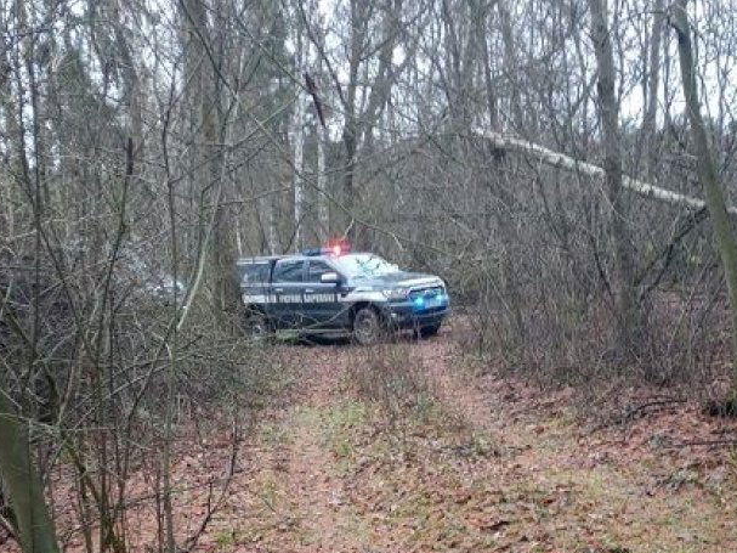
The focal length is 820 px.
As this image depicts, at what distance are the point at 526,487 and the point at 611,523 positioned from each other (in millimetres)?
1032

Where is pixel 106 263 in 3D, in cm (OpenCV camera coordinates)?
(-145, -7, 447)

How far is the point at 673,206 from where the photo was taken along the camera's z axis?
9.19 metres

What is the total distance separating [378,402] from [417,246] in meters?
6.28

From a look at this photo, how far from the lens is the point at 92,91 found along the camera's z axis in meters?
5.36

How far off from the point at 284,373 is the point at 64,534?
776 centimetres

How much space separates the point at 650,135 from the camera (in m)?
9.66

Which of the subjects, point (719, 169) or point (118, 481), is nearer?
point (118, 481)

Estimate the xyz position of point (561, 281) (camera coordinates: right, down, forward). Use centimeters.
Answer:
(237, 6, 1006)

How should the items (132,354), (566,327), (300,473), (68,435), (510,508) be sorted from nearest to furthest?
(68,435)
(132,354)
(510,508)
(300,473)
(566,327)

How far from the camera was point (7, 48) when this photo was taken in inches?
143

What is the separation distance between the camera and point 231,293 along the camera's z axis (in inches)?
488

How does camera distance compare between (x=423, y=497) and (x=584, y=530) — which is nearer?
(x=584, y=530)

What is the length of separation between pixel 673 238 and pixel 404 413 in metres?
3.47

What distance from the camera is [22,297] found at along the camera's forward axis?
4952mm

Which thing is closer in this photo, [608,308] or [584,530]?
[584,530]

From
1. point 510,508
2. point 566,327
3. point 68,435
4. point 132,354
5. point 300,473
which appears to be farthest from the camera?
point 566,327

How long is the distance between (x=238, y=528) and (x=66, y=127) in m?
3.44

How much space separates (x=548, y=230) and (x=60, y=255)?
7117mm

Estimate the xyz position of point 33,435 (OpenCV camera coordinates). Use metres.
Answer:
(-1.71, 0.81, 4.11)

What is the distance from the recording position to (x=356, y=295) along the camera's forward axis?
1467cm

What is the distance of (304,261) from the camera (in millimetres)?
15671

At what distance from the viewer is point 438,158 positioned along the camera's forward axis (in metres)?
12.8
